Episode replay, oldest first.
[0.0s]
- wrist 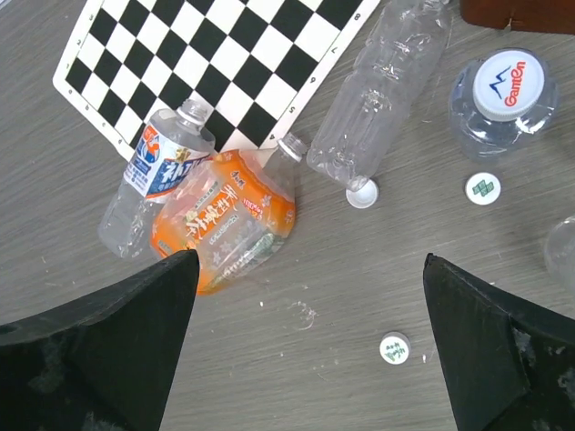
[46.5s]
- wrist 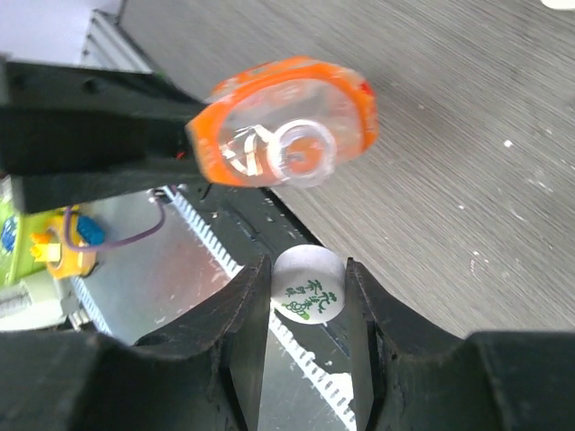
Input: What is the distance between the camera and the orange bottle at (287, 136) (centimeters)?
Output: ~19 cm
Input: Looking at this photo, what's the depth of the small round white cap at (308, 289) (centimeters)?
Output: ~14 cm
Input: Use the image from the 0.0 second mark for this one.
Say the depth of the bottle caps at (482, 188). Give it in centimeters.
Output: ~35 cm
